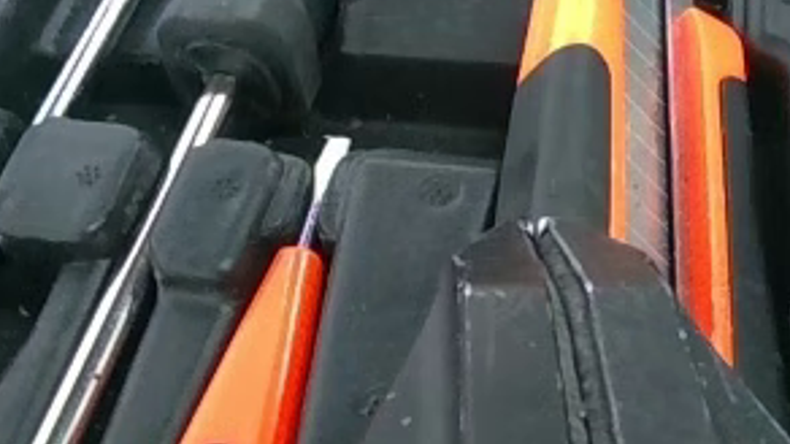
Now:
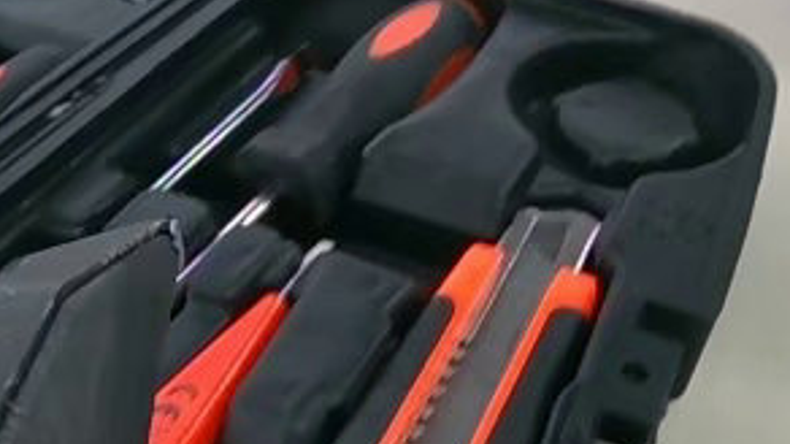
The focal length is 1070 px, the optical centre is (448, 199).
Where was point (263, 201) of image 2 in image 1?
[217, 96]
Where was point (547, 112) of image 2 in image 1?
out of view
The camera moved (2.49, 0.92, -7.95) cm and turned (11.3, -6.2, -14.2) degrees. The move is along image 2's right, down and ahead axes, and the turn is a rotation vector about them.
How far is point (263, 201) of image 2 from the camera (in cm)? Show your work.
Same point in image 1: (217, 96)
Lens distortion: small
Corrected for the turn = (217, 96) rotated by (-11.3, 6.2, 14.2) degrees = (341, 267)
Disparity in x = 341 - 263 = 78 px
Pixels from centre = 341 - 448 = -107 px
Depth = (focal length × move right - pixels from centre × move ahead) / disparity = (1070 × 2.49 - (-107) × (-7.95)) / 78 = (2664.3 - 850.65) / 78 = 1813.65 / 78 = 23.3 cm
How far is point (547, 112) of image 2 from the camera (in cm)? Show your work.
Same point in image 1: out of view, so can't triangulate
Depth ≈ 26.3 cm
